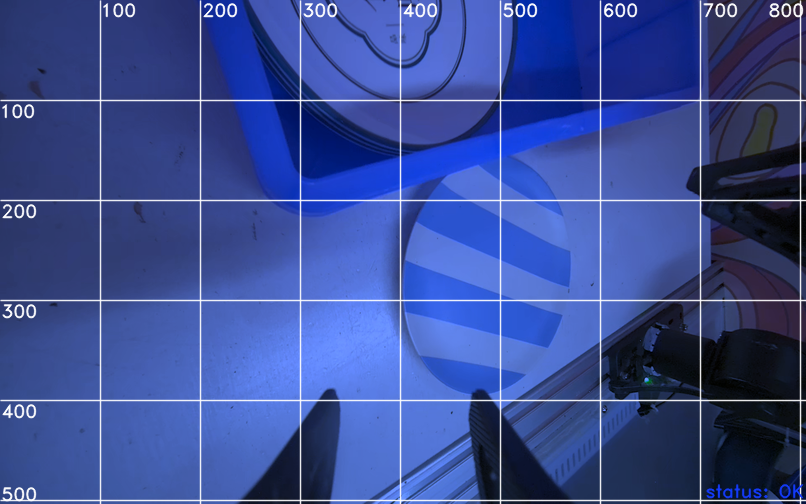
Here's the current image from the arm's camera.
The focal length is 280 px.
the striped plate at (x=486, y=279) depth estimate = 26 cm
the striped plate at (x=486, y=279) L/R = right
